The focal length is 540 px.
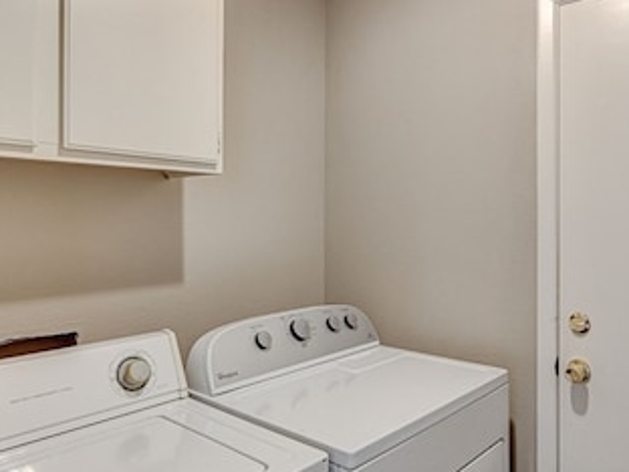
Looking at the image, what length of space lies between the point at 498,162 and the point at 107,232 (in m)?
1.26

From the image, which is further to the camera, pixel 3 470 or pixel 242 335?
pixel 242 335

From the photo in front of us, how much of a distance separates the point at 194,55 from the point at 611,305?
1.38 meters

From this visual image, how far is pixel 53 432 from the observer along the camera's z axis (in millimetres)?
1286

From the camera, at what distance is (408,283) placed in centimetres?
202

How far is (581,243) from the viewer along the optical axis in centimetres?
153

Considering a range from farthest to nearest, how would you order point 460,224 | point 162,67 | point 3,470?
point 460,224 > point 162,67 > point 3,470

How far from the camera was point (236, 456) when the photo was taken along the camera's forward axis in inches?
45.3

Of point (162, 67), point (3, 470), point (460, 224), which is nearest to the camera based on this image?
point (3, 470)

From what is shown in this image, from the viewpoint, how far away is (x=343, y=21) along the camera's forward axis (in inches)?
87.7

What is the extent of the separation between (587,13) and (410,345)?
1275mm

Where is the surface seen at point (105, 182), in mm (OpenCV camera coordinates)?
(-617, -163, 1689)

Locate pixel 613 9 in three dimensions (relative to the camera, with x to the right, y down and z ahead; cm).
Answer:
(86, -65, 144)

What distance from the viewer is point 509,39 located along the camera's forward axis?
1.70 m

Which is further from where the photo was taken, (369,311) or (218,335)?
(369,311)

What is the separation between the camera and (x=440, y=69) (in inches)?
74.2

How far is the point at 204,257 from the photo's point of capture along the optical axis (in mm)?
1931

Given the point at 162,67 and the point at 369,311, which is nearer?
the point at 162,67

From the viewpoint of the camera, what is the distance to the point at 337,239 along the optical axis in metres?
2.28

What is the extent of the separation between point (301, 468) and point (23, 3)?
1.14 m

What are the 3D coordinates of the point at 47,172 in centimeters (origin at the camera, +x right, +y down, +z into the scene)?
(-73, -18, 157)

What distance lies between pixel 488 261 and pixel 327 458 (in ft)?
3.08

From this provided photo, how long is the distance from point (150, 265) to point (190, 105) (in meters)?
0.57
